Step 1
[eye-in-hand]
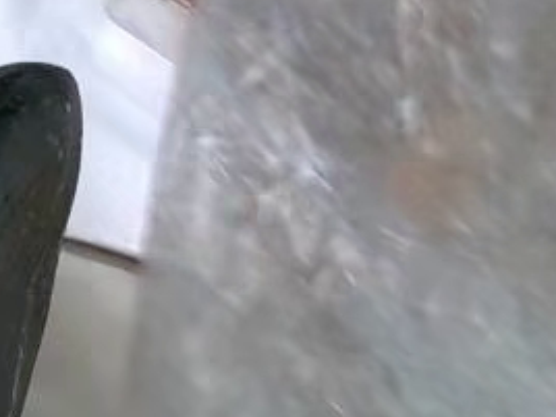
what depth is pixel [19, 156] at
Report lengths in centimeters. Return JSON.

{"answer_cm": 7.3}

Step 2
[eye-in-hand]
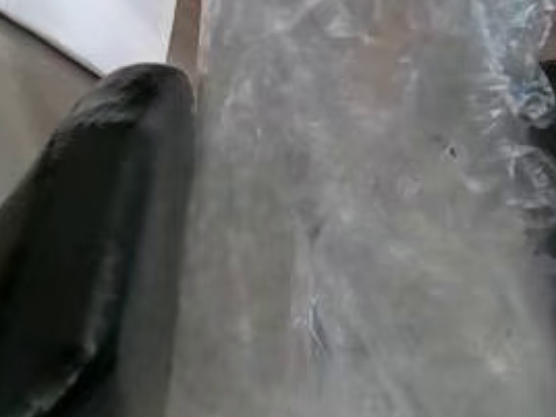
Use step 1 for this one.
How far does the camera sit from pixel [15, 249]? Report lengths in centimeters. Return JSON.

{"answer_cm": 7.3}

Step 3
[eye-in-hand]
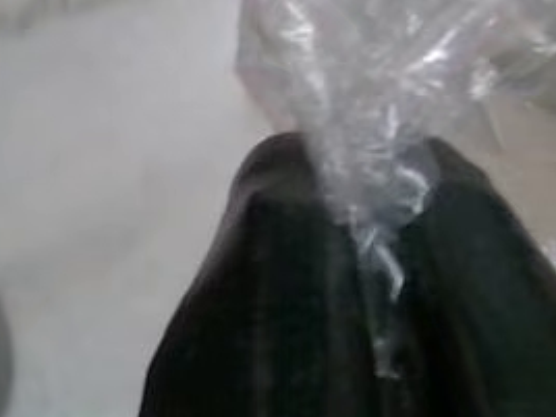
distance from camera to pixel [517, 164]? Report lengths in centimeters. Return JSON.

{"answer_cm": 82.8}

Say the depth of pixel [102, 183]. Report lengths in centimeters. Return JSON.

{"answer_cm": 78.3}

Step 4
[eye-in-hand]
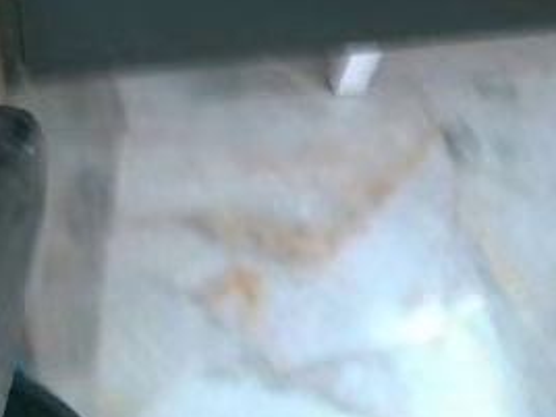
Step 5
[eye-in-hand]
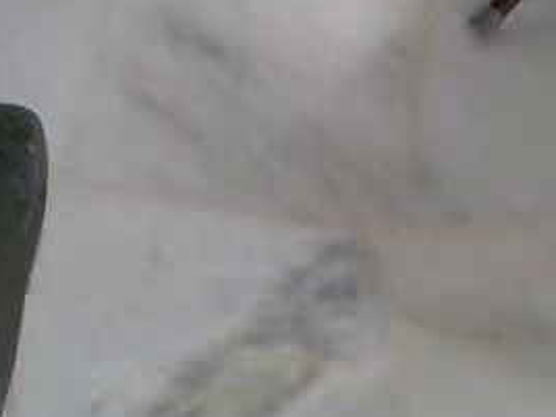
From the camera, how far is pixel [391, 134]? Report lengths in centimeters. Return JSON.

{"answer_cm": 82.5}

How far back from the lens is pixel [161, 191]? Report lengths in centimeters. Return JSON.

{"answer_cm": 78.7}

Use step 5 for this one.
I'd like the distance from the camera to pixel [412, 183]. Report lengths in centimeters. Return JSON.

{"answer_cm": 81.1}

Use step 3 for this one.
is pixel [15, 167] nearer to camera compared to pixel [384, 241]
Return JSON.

{"answer": false}

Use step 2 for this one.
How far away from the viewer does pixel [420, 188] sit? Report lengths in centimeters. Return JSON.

{"answer_cm": 9.2}

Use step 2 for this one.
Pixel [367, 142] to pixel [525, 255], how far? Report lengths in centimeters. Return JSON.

{"answer_cm": 2.1}

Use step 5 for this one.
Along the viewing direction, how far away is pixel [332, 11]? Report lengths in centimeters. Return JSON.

{"answer_cm": 85.6}

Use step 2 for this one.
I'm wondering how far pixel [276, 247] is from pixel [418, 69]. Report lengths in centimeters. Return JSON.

{"answer_cm": 2.6}

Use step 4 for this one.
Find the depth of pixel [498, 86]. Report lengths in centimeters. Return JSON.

{"answer_cm": 106.4}

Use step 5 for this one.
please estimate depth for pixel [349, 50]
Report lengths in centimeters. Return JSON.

{"answer_cm": 84.6}

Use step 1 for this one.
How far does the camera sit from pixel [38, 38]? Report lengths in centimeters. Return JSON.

{"answer_cm": 21.0}

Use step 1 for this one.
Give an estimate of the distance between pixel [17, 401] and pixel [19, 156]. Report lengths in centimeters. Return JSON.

{"answer_cm": 2.5}

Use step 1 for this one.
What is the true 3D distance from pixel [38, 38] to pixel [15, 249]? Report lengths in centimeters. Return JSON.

{"answer_cm": 15.0}

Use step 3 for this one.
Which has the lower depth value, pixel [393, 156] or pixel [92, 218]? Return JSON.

{"answer": "pixel [393, 156]"}

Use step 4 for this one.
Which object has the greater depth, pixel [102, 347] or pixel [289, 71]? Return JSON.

{"answer": "pixel [289, 71]"}

